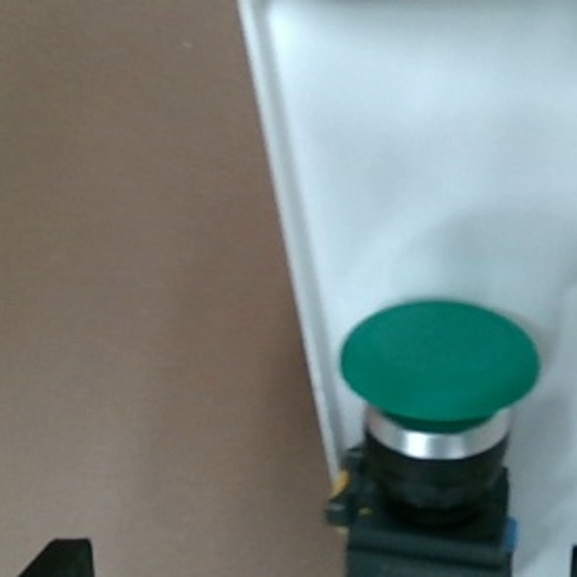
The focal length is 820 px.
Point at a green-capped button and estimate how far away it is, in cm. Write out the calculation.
Pixel: (441, 365)
Opposite edges: (342, 364), (538, 364)
Size in the image = 538 - 342 = 196 px
True size ≈ 5.2 cm
Depth = focal length * true size / size in the image = 820 * 5.2 / 196 = 21.8 cm
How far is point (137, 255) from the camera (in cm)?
26.8
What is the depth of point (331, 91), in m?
0.238
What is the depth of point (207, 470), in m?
0.295
